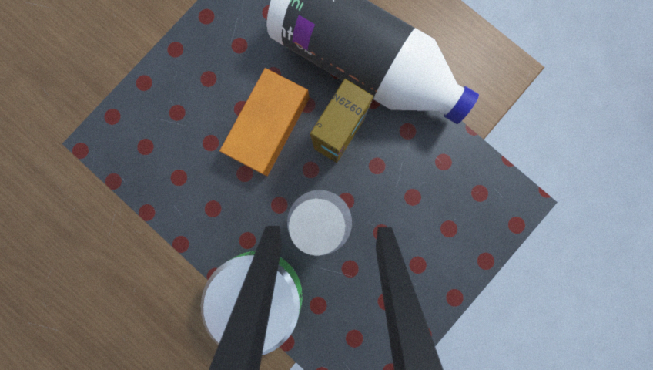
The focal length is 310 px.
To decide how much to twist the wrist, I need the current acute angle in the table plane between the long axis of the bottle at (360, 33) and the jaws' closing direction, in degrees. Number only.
31
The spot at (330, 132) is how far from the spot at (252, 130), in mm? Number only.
85
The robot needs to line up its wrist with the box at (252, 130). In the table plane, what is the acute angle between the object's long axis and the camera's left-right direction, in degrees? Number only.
62
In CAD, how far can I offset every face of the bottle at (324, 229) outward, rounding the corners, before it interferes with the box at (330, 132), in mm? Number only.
32
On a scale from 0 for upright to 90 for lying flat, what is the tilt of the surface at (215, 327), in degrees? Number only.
90
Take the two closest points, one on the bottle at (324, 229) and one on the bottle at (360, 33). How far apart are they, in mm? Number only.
93
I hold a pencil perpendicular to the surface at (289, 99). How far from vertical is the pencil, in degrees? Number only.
0
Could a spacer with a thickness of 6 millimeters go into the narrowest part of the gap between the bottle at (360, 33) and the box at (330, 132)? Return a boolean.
true
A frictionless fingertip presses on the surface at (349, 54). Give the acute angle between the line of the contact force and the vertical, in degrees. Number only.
43
